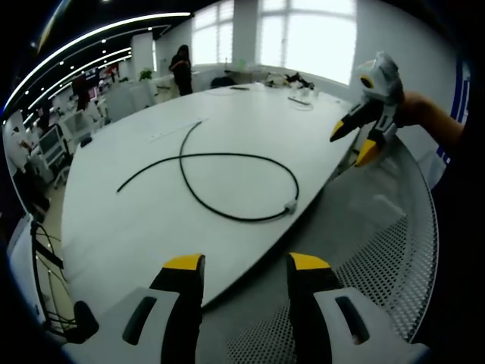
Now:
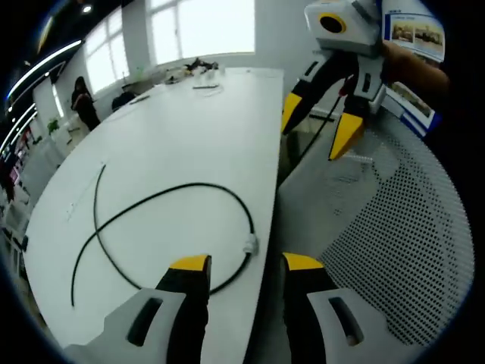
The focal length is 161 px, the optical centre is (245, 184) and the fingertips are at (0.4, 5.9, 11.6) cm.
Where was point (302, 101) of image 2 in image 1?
[343, 126]
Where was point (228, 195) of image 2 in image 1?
[288, 174]
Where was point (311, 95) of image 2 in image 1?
[349, 123]
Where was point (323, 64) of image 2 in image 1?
[362, 106]
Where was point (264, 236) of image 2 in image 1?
[303, 205]
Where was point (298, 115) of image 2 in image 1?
[339, 133]
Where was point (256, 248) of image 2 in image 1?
[294, 210]
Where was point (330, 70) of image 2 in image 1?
[367, 111]
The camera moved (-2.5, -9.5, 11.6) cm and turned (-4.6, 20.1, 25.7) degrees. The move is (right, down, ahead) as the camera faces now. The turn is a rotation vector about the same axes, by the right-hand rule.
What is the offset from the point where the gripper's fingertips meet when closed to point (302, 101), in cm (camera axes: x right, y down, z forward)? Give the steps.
Same point in image 1: (343, 126)
Lens distortion: too large to triangulate
Depth ≈ 15.5 cm
Right of the camera ≈ 6.4 cm
Down from the camera ≈ -9.3 cm
From the fingertips = (right, down, depth) - fingertips = (6.4, -9.3, 15.5) - (0.4, 5.9, 11.6) = (6.0, -15.2, 3.9) cm
Between the fingers? no
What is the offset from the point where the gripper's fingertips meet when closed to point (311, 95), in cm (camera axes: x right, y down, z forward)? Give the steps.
Same point in image 1: (349, 123)
Lens distortion: too large to triangulate
Depth ≈ 15.4 cm
Right of the camera ≈ 7.6 cm
Down from the camera ≈ -10.3 cm
From the fingertips = (right, down, depth) - fingertips = (7.6, -10.3, 15.4) - (0.4, 5.9, 11.6) = (7.2, -16.2, 3.8) cm
Between the fingers? no
